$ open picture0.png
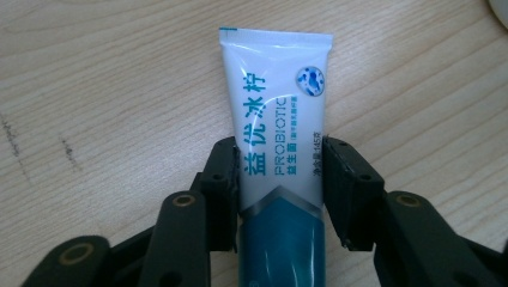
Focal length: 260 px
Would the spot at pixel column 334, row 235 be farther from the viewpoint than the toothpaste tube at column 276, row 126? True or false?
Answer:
True
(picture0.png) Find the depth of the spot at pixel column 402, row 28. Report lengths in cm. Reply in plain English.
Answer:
The depth of the spot at pixel column 402, row 28 is 11.6 centimeters.
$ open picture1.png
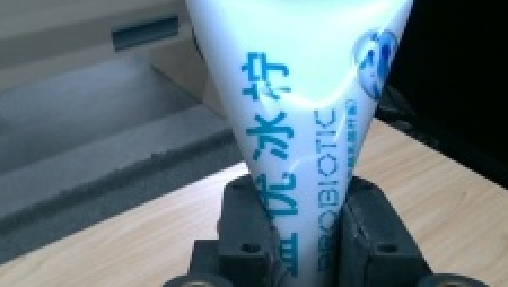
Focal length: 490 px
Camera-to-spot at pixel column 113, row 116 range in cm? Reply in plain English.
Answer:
The camera is separated from the spot at pixel column 113, row 116 by 186.8 centimeters.
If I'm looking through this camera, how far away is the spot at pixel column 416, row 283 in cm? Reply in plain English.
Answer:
The z-distance from the camera to the spot at pixel column 416, row 283 is 7.6 centimeters.
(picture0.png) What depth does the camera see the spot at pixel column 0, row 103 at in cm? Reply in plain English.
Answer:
The distance from the camera to the spot at pixel column 0, row 103 comes out to 11.6 centimeters.
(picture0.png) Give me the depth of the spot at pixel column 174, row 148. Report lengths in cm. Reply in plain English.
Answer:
The distance between the lens and the spot at pixel column 174, row 148 is 11.4 centimeters.
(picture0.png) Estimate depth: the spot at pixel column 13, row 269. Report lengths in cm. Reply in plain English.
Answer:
Relative to the camera, the spot at pixel column 13, row 269 sits at a depth of 11.1 centimeters.
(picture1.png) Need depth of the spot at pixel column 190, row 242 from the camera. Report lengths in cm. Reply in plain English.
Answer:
Looking through the camera, the spot at pixel column 190, row 242 is about 44.2 centimeters away.
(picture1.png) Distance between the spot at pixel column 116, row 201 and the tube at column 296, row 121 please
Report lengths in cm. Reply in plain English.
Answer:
Measured in 3D, the distance from the spot at pixel column 116, row 201 to the tube at column 296, row 121 is 146.9 centimeters.
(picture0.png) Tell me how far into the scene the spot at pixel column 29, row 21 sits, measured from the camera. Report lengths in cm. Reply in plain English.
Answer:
The spot at pixel column 29, row 21 appears at a camera distance of 11.8 centimeters.
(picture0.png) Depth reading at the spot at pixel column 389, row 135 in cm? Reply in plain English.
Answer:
Seen from the camera, the spot at pixel column 389, row 135 lies at a depth of 11.3 centimeters.
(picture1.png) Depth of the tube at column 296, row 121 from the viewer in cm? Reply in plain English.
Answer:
The tube at column 296, row 121 has a depth from the camera of 8.6 centimeters.
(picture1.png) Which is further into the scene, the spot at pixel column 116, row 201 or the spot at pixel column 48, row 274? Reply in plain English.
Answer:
Between the spot at pixel column 116, row 201 and the spot at pixel column 48, row 274, the more distant from the lens is the spot at pixel column 116, row 201.
